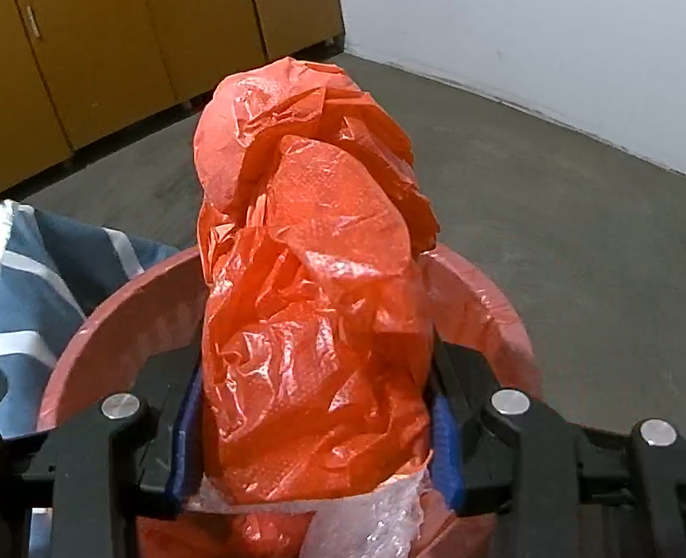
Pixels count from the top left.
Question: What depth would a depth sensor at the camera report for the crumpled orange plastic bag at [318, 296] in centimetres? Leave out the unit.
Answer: 9.5

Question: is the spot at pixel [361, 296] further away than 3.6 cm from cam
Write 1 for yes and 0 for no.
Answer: 1

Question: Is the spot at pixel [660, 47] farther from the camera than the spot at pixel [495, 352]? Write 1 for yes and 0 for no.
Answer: 1

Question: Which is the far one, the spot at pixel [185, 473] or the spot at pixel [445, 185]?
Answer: spot at pixel [445, 185]

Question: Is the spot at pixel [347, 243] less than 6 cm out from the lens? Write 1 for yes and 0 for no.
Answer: 0

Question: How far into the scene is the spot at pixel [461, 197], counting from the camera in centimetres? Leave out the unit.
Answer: 115.5

